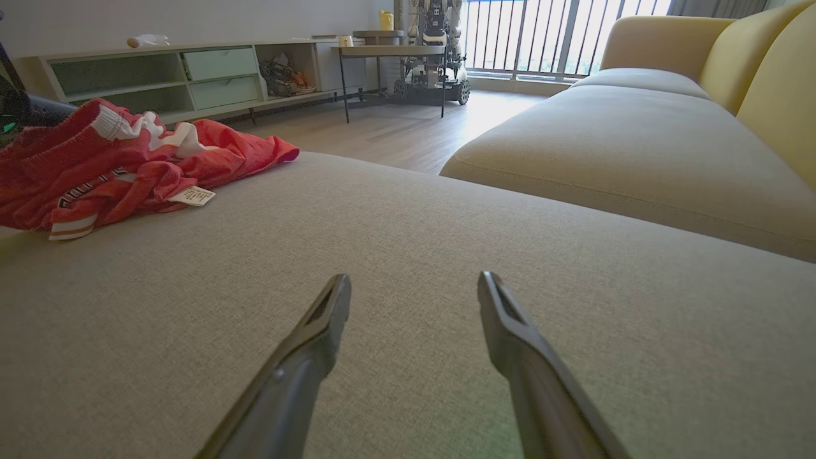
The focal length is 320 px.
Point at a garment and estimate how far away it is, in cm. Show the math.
Pixel: (97, 169)
Edges: (127, 111), (156, 211)
Apparent span = √((156 − 127)² + (211 − 111)²) = 104 px
Actual span ≈ 9.0 cm
Depth = focal length × actual span / apparent span = 320 × 9.0 / 104 = 27.7 cm
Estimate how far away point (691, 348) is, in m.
0.147
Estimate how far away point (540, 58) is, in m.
3.332
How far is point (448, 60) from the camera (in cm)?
270.3
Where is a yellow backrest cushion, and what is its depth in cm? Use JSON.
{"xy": [743, 42], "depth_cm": 114.0}
